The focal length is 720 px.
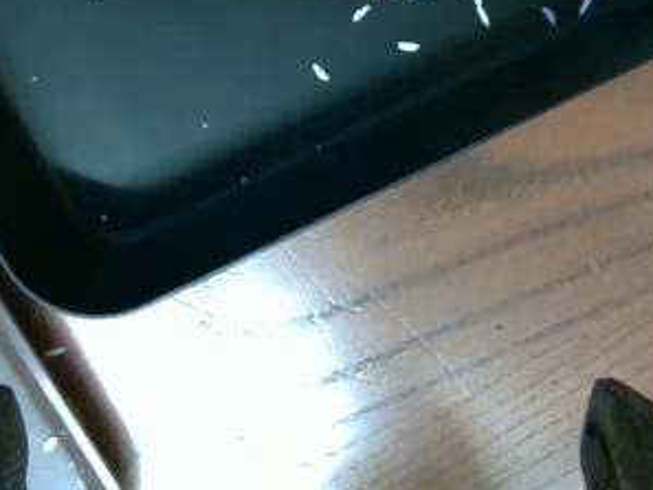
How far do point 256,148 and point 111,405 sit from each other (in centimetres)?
9.8

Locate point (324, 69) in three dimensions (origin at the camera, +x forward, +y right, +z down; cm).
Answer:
(21.4, -0.1, -5.4)

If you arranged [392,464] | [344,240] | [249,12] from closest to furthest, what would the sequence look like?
[249,12]
[344,240]
[392,464]

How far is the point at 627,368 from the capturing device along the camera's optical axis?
10.41 inches

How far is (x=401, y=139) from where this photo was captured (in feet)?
0.69

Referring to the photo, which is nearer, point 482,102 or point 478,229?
point 482,102

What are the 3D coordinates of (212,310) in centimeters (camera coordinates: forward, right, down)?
(23.3, -3.7, 2.1)

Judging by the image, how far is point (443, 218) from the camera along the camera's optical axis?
0.24 m

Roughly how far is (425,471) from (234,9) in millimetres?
172

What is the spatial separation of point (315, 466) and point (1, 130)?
0.15 metres

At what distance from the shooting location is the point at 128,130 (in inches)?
8.27

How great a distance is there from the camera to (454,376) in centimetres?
25.4

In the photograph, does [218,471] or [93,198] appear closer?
[93,198]

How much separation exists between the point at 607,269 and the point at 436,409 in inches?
3.02

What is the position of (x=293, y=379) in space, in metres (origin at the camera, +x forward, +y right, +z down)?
(0.245, -0.012, 0.045)

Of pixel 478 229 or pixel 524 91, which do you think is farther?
pixel 478 229

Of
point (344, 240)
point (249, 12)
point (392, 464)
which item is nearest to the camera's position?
point (249, 12)

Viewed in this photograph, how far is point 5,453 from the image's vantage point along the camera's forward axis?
0.09 m

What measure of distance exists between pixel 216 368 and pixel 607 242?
139 millimetres

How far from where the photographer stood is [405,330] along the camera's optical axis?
0.808 feet

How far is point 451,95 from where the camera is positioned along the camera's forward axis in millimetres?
219

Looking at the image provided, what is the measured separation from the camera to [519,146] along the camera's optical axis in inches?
9.20

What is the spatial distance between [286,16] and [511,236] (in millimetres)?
104
